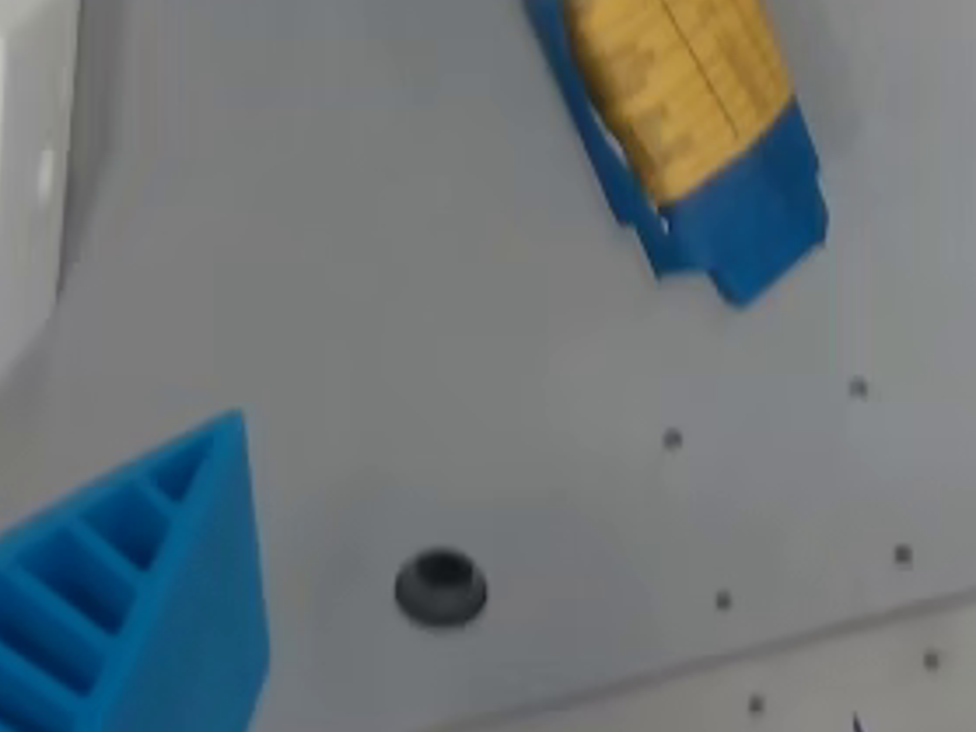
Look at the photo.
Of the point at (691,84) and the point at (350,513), the point at (691,84) is higher.
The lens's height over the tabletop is 0.36 m.
